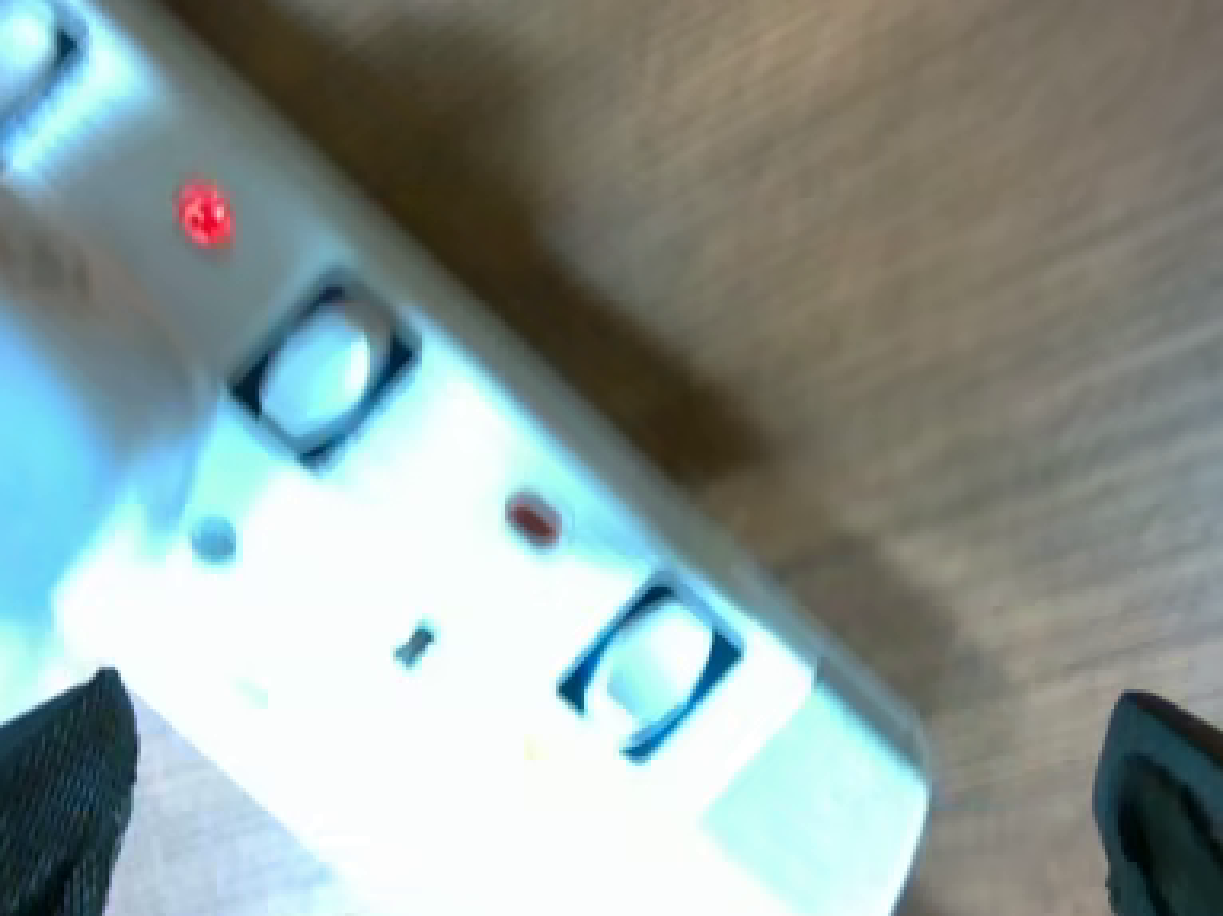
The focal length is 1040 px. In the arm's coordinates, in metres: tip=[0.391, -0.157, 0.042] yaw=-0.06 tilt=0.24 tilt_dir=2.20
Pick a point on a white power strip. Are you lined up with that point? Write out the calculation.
White power strip: at (451, 633)
Going straight down, the gripper lands at: (647, 620)
Offset right in the image ≈ -0.023 m
Offset up in the image ≈ -0.003 m
Image right, in the arm's axes = (cos(yaw), sin(yaw)) = (cos(-0.06), sin(-0.06)) = (0.998, -0.060)
Image up, in the arm's axes = (-sin(yaw), cos(yaw)) = (0.060, 0.998)
Move = offset right · image right + offset up · image up = -0.023 · (0.998, -0.060) + (-0.003) · (0.060, 0.998) = (-0.023, -0.002) m
Goal = tip + move = (0.391, -0.157) + (-0.023, -0.002) = (0.368, -0.159) m
Distance to move = √((-0.023)² + (-0.002)²) = 0.023 m
Lined up (within 0.02 m)? 0.023 ≥ 0.02, so no
